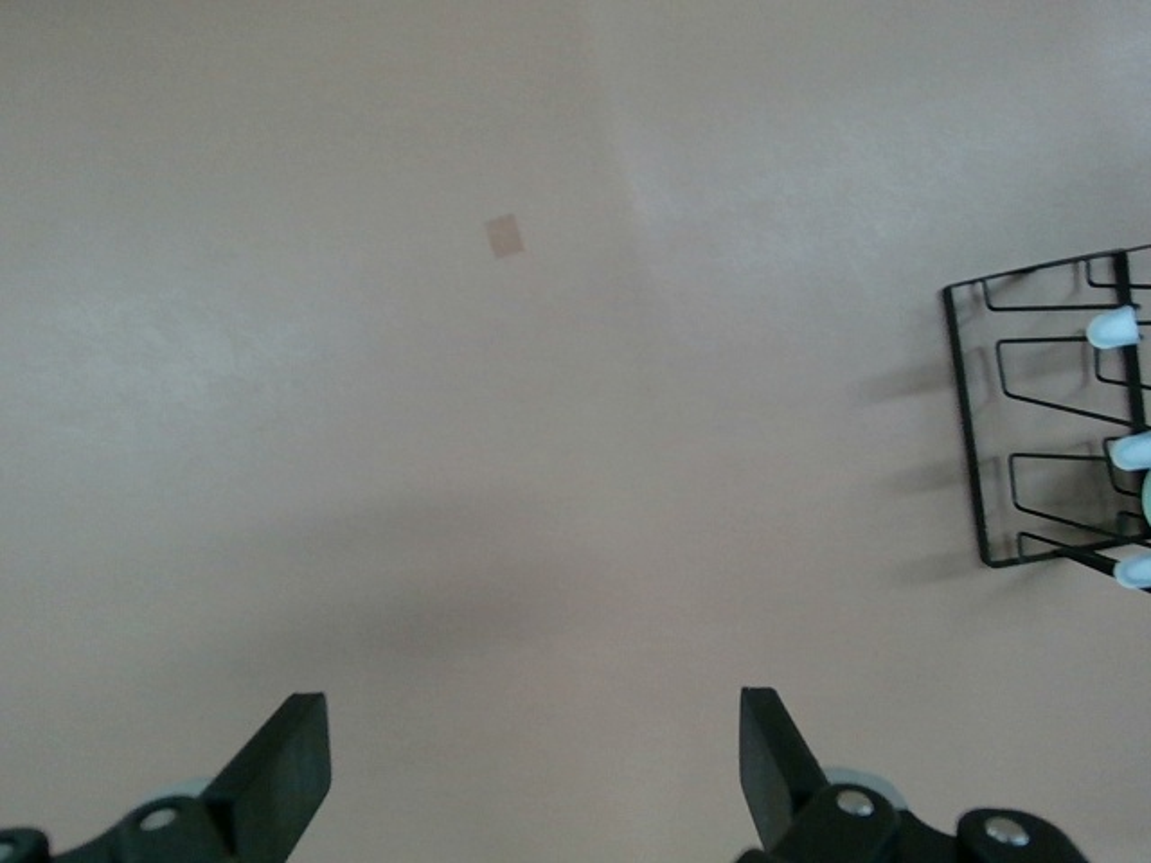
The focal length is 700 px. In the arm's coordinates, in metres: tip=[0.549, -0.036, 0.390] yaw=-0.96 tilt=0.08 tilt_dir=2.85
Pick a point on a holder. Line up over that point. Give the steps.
Holder: at (1115, 328)
Where the gripper would land: (598, 449)
Error right in the image ≈ 0.293 m
Error up in the image ≈ 0.087 m
Image right, in the arm's axes = (cos(yaw), sin(yaw)) = (cos(-0.96), sin(-0.96)) = (0.574, -0.819)
Image up, in the arm's axes = (-sin(yaw), cos(yaw)) = (0.819, 0.574)
Move = error right × image right + error up × image up = 0.293 × (0.574, -0.819) + 0.087 × (0.819, 0.574) = (0.239, -0.190) m
Target = tip + move = (0.549, -0.036) + (0.239, -0.190) = (0.788, -0.226) m
Length of the move = √(0.239² + (-0.190)²) = 0.305 m
Lined up to begin with (within 0.02 m)? 0.305 ≥ 0.02, so no
